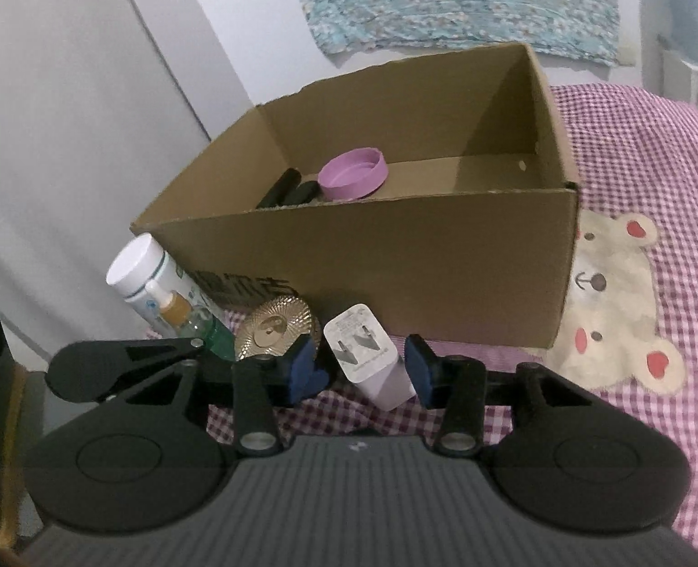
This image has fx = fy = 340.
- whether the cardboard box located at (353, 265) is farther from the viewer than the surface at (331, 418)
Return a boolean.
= false
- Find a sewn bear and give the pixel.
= (613, 302)
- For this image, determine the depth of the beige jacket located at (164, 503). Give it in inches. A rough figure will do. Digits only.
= no beige jacket visible
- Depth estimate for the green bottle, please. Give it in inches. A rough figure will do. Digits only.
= 10
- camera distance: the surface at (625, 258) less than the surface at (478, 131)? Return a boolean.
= true
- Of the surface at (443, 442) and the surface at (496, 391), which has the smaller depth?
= surface at (443, 442)
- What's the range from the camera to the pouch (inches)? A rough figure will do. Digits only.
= not found
